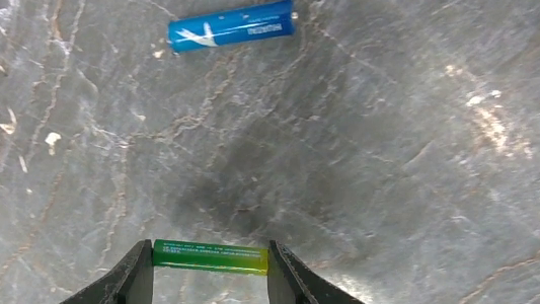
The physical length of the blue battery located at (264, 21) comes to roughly 4 cm.
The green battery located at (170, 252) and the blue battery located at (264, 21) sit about 8 cm from each other.
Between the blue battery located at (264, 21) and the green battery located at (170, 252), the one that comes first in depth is the blue battery.
